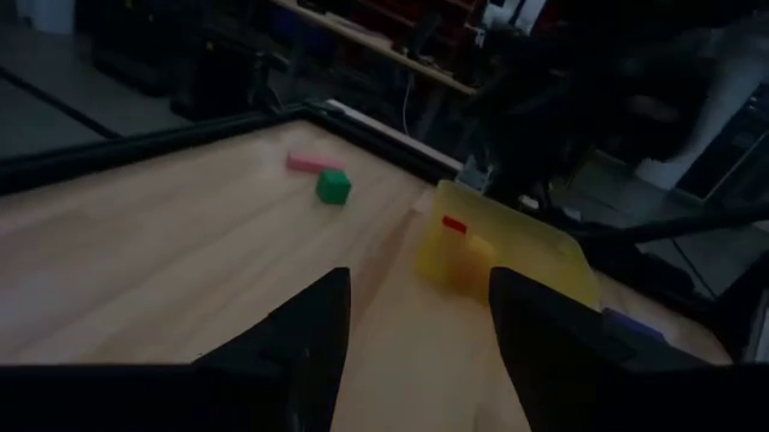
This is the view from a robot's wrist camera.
The lateral shift required before the jaws line up with the pink bar at (311, 162) is 11.1 centimeters left.
The depth of the pink bar at (311, 162) is 51.0 centimeters.
